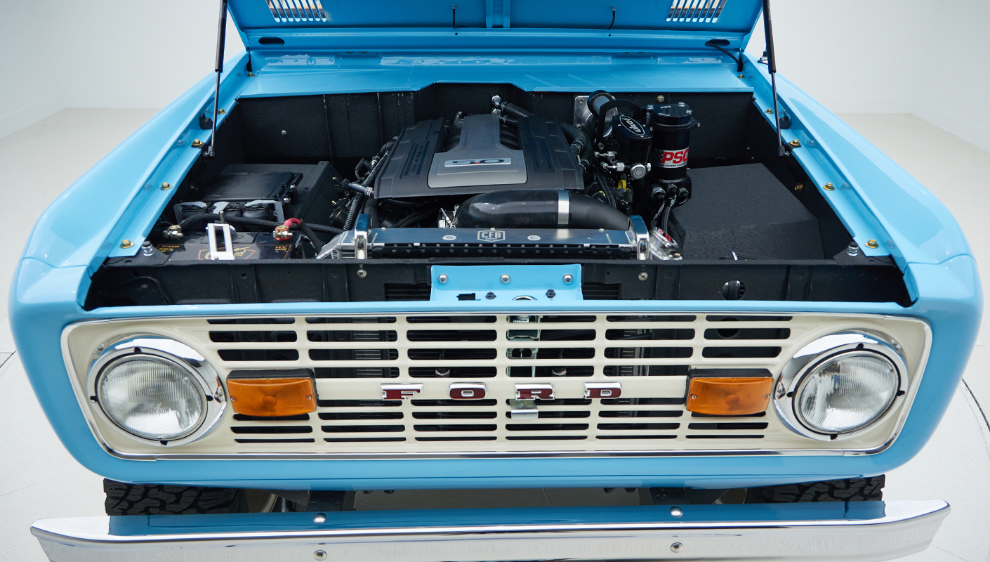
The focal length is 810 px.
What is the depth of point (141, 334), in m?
1.280
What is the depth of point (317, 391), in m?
1.324
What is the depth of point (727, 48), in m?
2.367
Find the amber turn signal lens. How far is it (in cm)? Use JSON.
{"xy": [272, 397], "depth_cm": 130.1}
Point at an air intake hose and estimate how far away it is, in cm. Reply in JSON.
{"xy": [538, 211], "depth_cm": 153.1}
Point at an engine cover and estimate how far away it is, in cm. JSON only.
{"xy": [478, 158], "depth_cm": 178.2}
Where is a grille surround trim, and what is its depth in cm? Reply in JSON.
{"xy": [495, 453], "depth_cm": 138.7}
